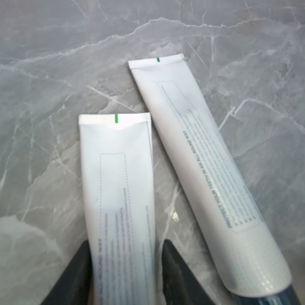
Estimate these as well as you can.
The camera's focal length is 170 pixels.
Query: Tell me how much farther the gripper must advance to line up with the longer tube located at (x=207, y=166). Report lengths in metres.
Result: About 0.029 metres.
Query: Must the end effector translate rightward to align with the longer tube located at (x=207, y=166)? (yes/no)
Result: Yes.
